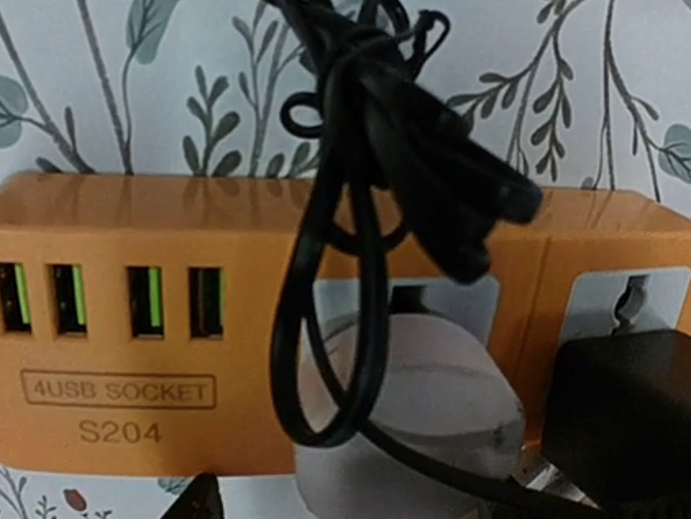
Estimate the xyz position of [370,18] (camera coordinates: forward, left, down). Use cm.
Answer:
(10.1, -0.5, -4.6)

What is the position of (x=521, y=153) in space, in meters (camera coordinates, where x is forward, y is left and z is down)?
(0.120, -0.039, -0.023)

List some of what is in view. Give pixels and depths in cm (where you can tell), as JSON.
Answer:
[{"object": "white plug", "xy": [414, 409], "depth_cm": 7.5}, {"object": "bundled black cable", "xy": [340, 146]}]

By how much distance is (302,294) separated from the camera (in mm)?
64

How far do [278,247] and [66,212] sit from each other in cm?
3.5

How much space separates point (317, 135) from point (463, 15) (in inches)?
1.56

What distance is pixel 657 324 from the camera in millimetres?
109

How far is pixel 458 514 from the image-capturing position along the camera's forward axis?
0.277ft

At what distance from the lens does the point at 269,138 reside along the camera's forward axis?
0.107 m

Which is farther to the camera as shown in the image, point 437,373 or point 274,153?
point 274,153

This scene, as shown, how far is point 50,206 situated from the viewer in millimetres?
83

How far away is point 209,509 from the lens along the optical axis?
86 mm

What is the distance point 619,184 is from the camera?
0.130 meters

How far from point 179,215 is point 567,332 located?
74 mm

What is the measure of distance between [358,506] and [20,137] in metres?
0.091

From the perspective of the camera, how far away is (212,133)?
0.104 metres

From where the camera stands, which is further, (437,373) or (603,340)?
(603,340)

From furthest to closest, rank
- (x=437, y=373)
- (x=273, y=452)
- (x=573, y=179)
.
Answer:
(x=573, y=179) > (x=273, y=452) > (x=437, y=373)
